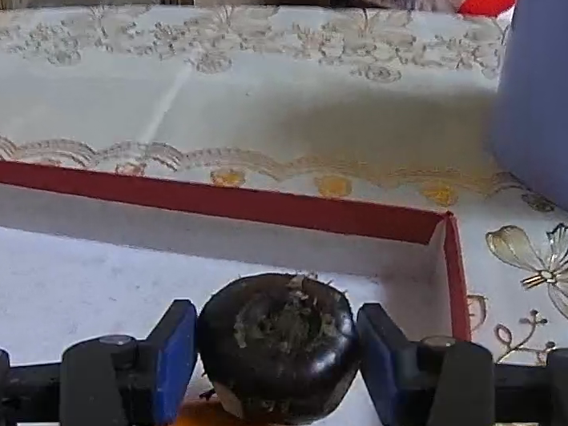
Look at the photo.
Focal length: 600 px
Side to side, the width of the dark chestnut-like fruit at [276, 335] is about 3.4 centimetres.
